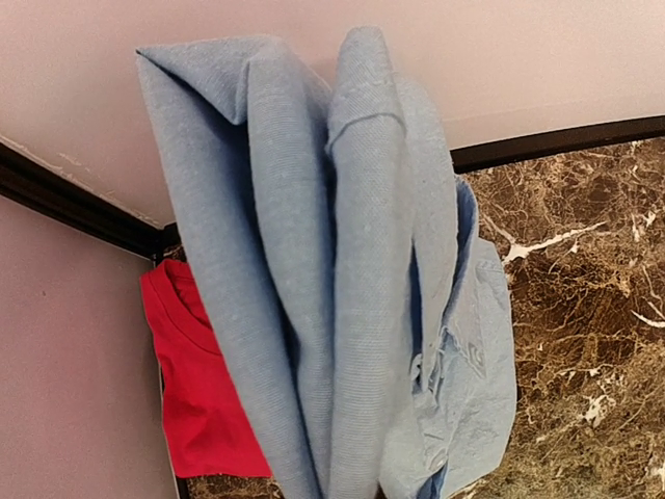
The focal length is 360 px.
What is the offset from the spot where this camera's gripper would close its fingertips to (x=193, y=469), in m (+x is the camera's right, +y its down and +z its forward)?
(-0.122, 0.148, 0.179)

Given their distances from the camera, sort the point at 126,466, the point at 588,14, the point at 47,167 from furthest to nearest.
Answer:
1. the point at 126,466
2. the point at 47,167
3. the point at 588,14

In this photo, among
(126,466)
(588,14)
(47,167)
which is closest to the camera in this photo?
(588,14)

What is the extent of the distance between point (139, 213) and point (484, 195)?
1.194 ft

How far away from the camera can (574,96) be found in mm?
255

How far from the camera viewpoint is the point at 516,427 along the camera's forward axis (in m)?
0.242

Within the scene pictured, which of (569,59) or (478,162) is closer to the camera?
(569,59)

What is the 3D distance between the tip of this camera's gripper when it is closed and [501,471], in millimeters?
244

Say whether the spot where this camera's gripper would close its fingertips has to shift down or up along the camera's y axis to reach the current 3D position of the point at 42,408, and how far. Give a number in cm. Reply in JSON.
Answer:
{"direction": "down", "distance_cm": 8.0}

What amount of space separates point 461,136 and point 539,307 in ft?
0.563

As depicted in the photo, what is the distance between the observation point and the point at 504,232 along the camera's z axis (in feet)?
0.949

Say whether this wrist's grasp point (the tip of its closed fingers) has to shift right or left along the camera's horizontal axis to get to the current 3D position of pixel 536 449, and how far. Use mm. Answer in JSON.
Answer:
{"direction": "right", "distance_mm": 178}

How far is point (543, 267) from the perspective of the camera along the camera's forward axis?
0.271 m

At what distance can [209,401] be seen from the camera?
0.289 m

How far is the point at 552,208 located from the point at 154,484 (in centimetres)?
49.3

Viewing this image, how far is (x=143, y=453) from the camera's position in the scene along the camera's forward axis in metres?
0.308

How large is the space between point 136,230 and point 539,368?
438mm

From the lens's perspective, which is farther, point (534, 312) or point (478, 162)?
point (478, 162)

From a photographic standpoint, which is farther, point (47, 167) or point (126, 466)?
point (126, 466)

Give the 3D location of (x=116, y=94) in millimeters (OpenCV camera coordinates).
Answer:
(-144, -109, 203)

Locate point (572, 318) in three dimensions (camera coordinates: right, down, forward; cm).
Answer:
(21.5, 5.9, 25.3)

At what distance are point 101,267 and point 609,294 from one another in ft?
1.671

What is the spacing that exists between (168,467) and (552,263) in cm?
45.3

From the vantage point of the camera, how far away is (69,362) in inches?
10.34

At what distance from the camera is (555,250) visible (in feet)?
0.893

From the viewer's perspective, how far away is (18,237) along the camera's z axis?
0.237m

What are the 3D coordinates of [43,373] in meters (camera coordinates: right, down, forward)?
(-0.244, 0.107, 0.231)
